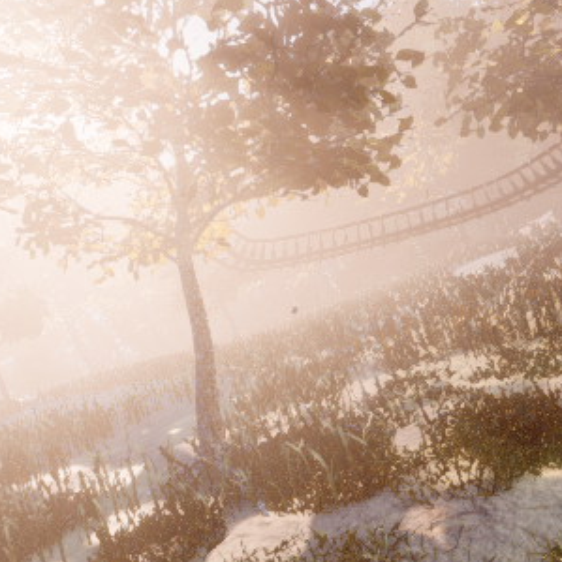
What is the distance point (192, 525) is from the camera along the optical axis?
10374mm

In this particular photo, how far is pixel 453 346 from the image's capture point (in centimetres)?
1958

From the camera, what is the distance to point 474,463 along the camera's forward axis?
9.69 meters

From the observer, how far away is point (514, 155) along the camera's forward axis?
2663 inches

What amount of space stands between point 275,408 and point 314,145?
27.7 feet

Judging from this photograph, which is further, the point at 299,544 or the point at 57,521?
the point at 57,521

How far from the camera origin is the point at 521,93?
79.5 ft

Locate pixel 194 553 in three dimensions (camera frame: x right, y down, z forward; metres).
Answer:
(-1.37, 4.28, 9.20)

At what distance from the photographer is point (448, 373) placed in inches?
653

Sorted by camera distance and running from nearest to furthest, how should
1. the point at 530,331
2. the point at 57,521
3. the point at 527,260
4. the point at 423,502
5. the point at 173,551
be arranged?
the point at 423,502
the point at 173,551
the point at 57,521
the point at 530,331
the point at 527,260

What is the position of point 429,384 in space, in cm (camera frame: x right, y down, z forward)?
(376, 268, 1535)

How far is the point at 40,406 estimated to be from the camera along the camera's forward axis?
38445mm

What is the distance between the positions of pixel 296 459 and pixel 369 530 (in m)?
4.02

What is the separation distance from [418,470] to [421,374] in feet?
25.3

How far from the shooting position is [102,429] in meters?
21.0

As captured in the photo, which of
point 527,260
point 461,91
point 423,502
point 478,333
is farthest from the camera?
point 461,91

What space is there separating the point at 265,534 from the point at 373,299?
35.1 meters

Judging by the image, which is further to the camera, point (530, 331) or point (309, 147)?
point (530, 331)

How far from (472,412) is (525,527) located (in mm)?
4453

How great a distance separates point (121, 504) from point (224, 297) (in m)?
37.8

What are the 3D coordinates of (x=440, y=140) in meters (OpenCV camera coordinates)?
(14.28, -12.52, 55.15)

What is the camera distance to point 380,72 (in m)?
11.2

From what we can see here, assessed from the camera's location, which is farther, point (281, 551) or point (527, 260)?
point (527, 260)
